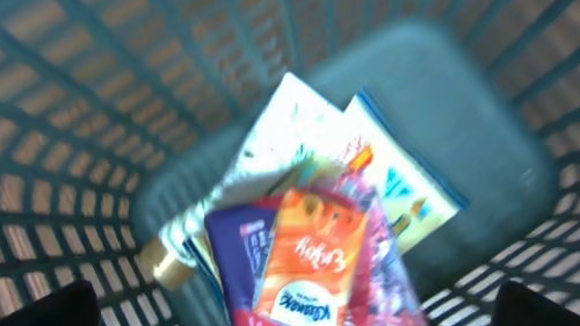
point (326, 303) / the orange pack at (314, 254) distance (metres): 0.028
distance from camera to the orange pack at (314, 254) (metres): 0.222
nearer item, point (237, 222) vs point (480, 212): point (237, 222)
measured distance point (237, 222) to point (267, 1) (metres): 0.151
